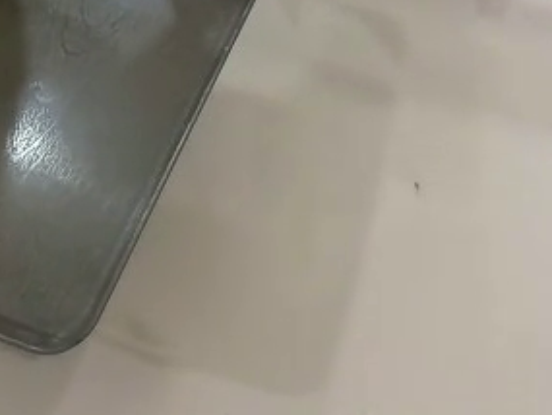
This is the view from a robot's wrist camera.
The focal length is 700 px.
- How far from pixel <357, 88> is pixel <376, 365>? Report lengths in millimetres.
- 265 millimeters
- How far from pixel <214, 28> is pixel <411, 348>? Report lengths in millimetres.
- 299 millimeters
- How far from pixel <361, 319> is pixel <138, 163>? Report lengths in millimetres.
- 218 millimeters
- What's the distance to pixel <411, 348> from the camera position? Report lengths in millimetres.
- 550 millimeters
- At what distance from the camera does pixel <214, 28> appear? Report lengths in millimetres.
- 549 millimeters
